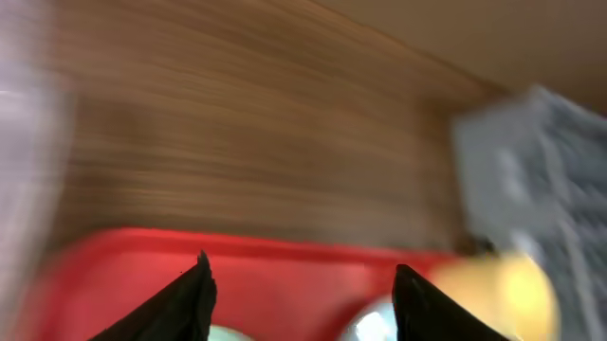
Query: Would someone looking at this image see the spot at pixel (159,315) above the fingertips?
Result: No
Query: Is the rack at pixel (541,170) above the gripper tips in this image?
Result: Yes
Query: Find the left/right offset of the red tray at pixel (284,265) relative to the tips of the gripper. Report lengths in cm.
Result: Left: 1.6 centimetres
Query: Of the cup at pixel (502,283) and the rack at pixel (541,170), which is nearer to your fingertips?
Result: The cup
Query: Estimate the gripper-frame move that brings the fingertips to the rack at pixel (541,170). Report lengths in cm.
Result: Right: 25.1 centimetres / down: 6.9 centimetres / forward: 22.0 centimetres
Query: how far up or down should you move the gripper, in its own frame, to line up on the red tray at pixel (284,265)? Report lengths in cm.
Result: Down: 11.4 centimetres
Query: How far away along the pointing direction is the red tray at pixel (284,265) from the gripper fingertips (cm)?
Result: 12.8 centimetres
